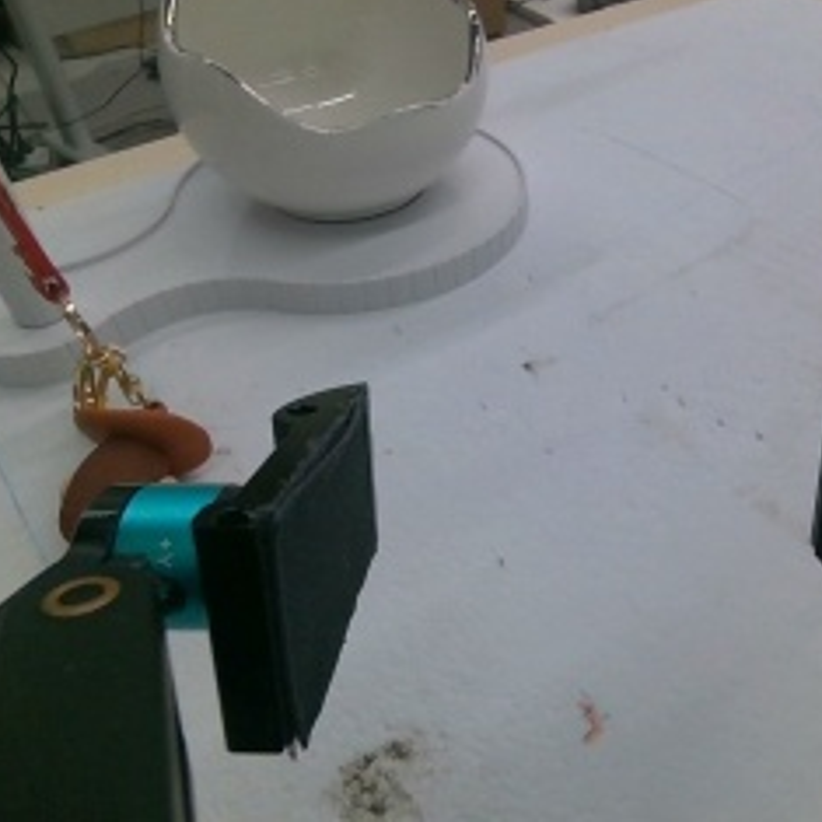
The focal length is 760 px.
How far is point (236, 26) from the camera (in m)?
0.335
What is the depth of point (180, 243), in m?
0.330
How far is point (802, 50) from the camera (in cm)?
55.2
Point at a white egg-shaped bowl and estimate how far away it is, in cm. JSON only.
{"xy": [327, 75], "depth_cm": 37.1}
